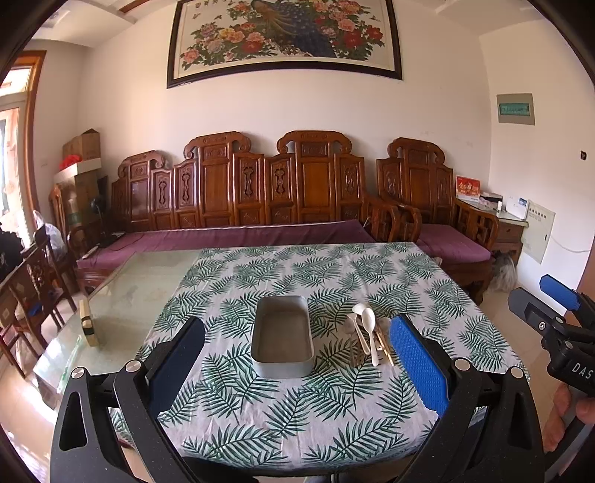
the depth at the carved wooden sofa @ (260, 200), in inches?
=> Close to 61.0 in.
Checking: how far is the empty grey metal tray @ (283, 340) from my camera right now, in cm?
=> Roughly 50.3 cm.
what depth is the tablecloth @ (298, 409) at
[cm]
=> It's about 34.2 cm away.
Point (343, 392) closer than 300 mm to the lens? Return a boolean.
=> False
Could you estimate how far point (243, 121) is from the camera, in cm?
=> Close to 142.1 cm.
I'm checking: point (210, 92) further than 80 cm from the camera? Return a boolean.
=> True
